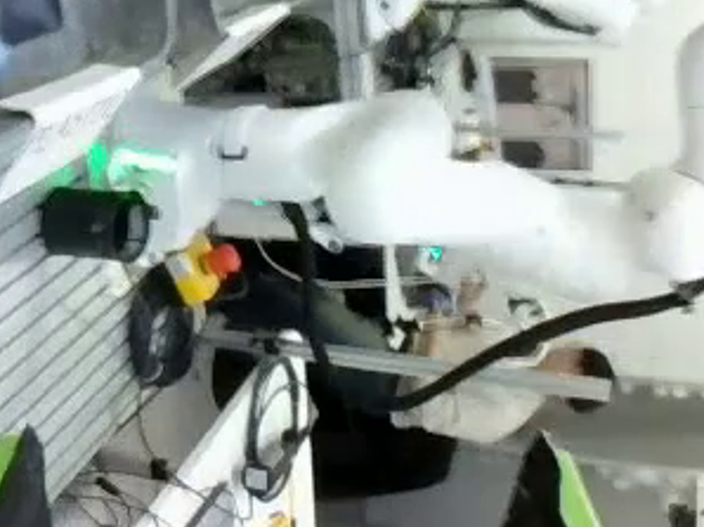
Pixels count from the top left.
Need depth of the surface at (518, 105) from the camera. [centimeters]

287.1 cm

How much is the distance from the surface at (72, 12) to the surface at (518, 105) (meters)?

2.364 m

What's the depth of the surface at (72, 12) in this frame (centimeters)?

67.3 cm

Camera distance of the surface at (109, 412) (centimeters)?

108.8 cm

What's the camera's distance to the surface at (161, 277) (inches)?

45.2 in

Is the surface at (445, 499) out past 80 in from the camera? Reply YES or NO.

YES

